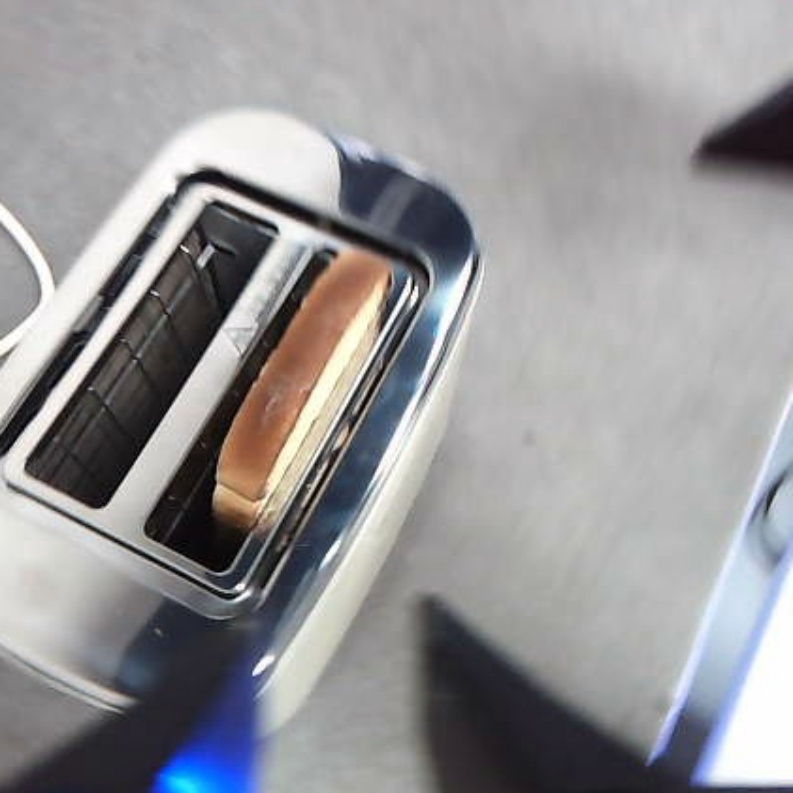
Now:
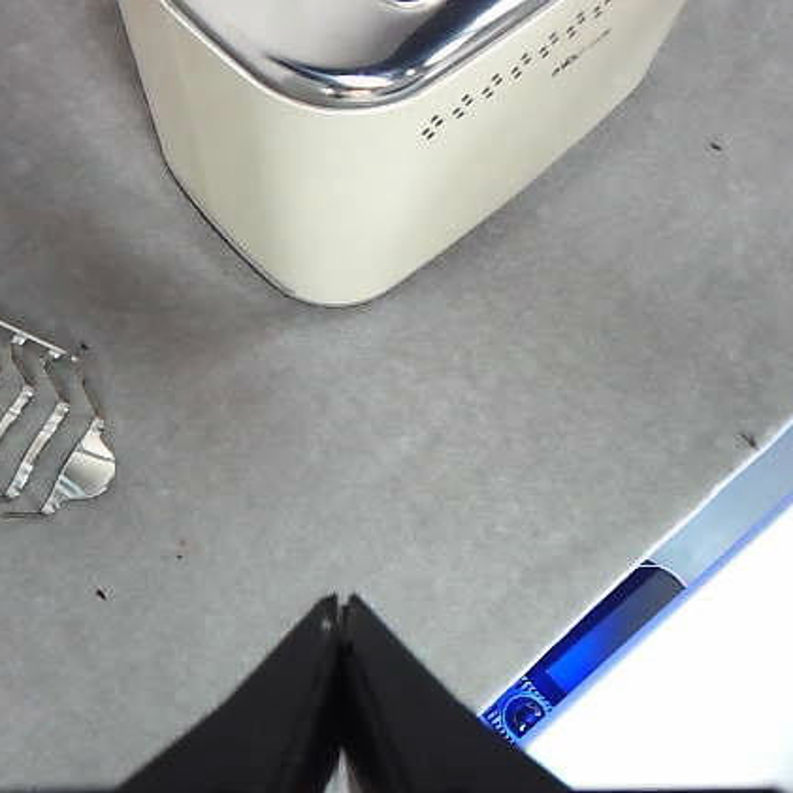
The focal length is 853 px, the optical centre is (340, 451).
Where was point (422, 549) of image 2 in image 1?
out of view
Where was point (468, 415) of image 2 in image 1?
[414, 780]
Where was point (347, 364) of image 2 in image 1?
[291, 773]
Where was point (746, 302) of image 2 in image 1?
[609, 574]
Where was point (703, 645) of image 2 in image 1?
out of view
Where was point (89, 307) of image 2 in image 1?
out of view
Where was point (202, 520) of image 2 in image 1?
out of view
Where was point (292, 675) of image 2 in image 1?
on the gripper
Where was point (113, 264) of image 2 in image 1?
hidden
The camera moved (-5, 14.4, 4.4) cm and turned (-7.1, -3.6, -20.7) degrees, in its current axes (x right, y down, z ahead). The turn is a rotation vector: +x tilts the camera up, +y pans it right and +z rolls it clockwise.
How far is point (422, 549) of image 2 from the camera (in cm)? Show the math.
Match in image 1: out of view, so can't triangulate
Depth by eye ~ 40.9 cm
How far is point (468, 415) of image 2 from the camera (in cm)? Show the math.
Match in image 1: (414, 780)
Lens distortion: small
With the camera's turn undone = (414, 780) rotated by (7.1, 3.6, 20.7) degrees = (365, 680)
Disparity in y = 680 - 415 = 265 px
Pixels from centre = 680 - 451 = 229 px
Depth = (focal length * move down - pixels from centre * move ahead) / disparity = (853 * 14.4 - 229 * 4.4) / 265 = (12283.2 - 1007.6) / 265 = 11275.6 / 265 = 42.5 cm
